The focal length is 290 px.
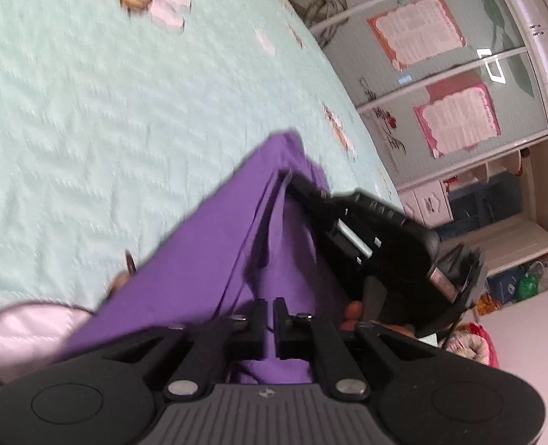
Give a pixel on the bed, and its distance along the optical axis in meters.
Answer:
(79,137), 0.103 meters

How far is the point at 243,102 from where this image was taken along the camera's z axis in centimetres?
25.3

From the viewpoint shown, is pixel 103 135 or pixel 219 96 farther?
pixel 219 96

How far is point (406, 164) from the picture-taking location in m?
1.994

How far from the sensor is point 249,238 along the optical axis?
17.8 cm

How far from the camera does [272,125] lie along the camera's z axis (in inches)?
11.38

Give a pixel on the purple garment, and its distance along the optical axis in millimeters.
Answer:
[210,266], 147 millimeters

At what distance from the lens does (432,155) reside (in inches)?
74.40

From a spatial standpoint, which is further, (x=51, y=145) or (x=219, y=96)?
(x=219, y=96)

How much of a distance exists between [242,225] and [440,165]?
220.8 centimetres

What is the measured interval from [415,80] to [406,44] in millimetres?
280

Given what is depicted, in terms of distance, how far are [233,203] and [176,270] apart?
0.221ft

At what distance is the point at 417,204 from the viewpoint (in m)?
2.107

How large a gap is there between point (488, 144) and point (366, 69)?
1.103 metres

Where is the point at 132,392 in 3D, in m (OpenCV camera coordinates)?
(-0.034, 0.040, 0.053)

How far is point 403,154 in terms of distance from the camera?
6.454 ft

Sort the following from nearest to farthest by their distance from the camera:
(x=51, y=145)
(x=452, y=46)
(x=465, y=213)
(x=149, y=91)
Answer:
(x=51, y=145) < (x=149, y=91) < (x=452, y=46) < (x=465, y=213)

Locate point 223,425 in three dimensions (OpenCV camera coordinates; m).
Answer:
(-0.010, 0.043, 0.049)

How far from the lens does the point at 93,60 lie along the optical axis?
4.60 inches
